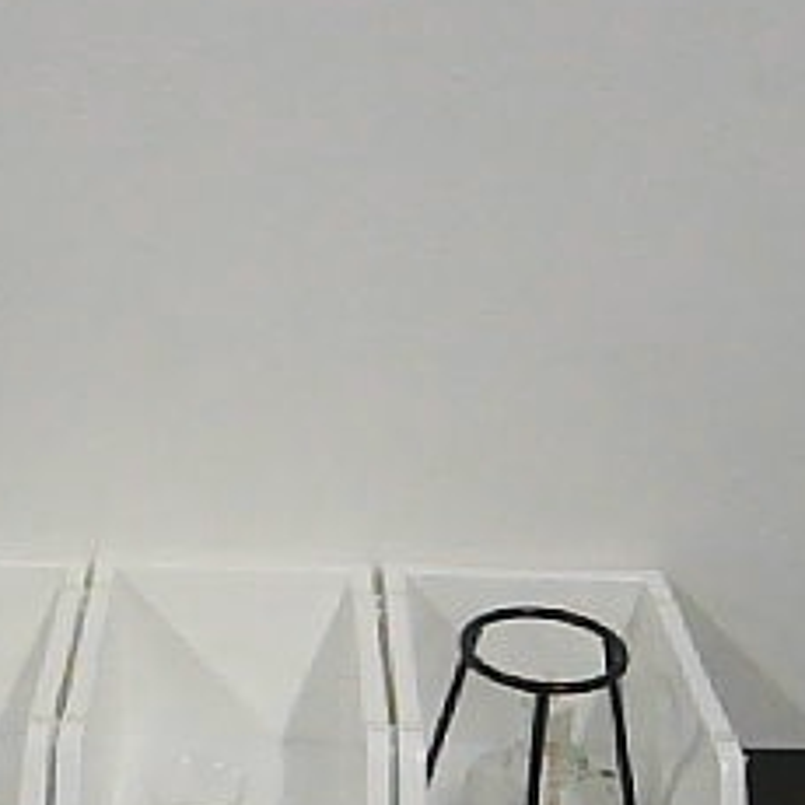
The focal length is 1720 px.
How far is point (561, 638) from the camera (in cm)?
94.5
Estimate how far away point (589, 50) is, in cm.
84.0
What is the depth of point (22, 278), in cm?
89.7
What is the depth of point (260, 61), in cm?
84.7
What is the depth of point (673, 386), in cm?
90.3
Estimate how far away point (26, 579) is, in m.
0.959
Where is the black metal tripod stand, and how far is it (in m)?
(586, 677), 0.952 m
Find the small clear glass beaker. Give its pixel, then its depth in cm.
(197, 799), 92.8 cm
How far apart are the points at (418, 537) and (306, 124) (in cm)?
23.3
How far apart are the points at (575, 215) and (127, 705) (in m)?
0.364
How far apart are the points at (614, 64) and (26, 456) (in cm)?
36.4
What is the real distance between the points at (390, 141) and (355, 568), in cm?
23.1
